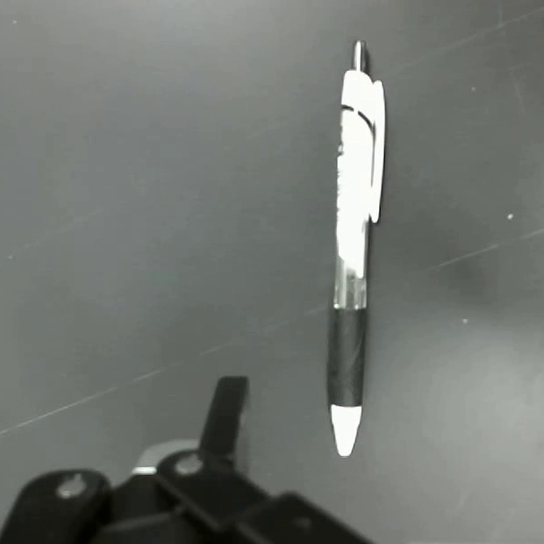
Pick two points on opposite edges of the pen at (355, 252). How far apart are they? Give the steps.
Physical size ≈ 14.0 cm
Opposite edges: (345, 456), (366, 52)
Apparent size = sqrt((366 - 345)^2 + (456 - 52)^2) = 405 px
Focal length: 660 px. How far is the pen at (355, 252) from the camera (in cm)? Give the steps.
Distance from the camera = focal length * physical size / apparent size = 660 * 14.0 / 405 = 22.8 cm
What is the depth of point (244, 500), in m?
0.10
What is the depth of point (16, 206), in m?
0.24
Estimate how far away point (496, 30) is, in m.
0.21
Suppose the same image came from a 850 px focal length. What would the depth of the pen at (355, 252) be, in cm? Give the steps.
Distance from the camera = focal length * physical size / apparent size = 850 * 14.0 / 405 = 29.4 cm
